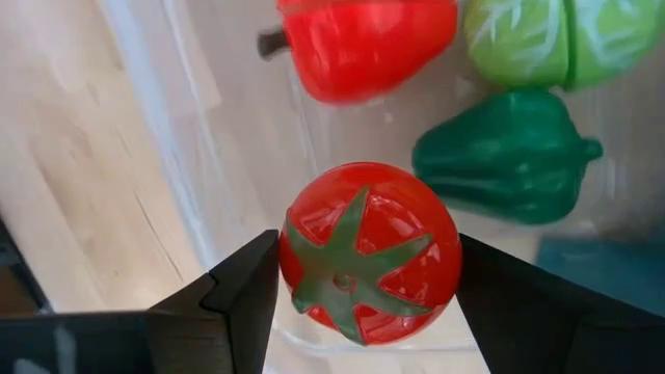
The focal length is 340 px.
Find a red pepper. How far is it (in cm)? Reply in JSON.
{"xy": [364, 42], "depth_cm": 9.7}
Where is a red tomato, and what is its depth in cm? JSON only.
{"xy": [369, 249], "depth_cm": 8.3}
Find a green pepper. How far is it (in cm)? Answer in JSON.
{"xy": [509, 155], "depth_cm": 10.2}
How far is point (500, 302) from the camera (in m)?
0.082
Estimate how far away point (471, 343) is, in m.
0.176
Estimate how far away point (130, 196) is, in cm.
20.1
